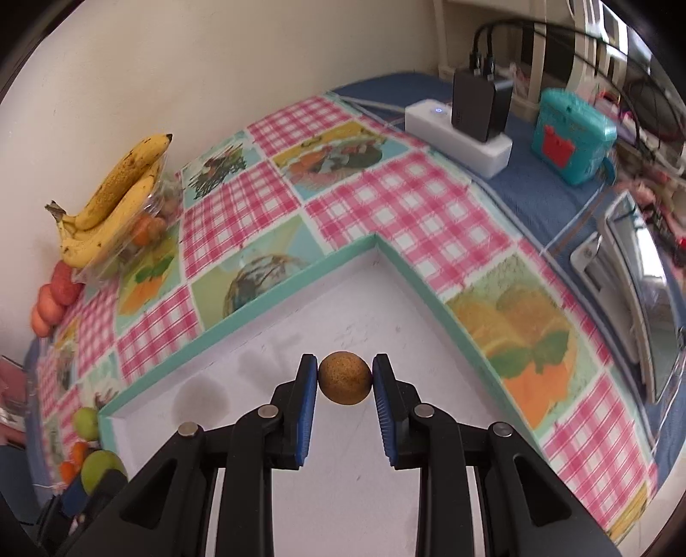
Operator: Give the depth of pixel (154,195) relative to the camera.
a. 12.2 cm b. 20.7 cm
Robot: b
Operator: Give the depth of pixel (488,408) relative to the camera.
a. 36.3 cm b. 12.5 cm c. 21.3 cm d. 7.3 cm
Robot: b
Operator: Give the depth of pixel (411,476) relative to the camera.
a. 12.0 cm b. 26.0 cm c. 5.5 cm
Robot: a
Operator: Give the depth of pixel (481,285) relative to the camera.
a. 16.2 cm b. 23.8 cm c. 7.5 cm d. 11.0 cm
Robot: a
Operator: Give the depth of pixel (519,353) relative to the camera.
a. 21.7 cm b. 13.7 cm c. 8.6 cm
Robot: b
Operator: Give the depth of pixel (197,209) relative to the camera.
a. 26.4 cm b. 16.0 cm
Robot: a
